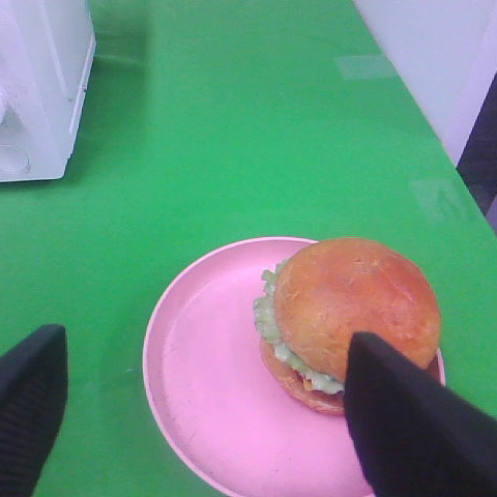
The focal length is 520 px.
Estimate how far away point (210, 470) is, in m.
0.338
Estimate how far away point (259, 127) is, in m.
0.587
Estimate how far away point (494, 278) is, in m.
0.440
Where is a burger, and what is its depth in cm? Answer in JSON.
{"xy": [352, 316], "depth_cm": 30.9}
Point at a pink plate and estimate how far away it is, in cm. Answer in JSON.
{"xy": [211, 383], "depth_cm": 37.9}
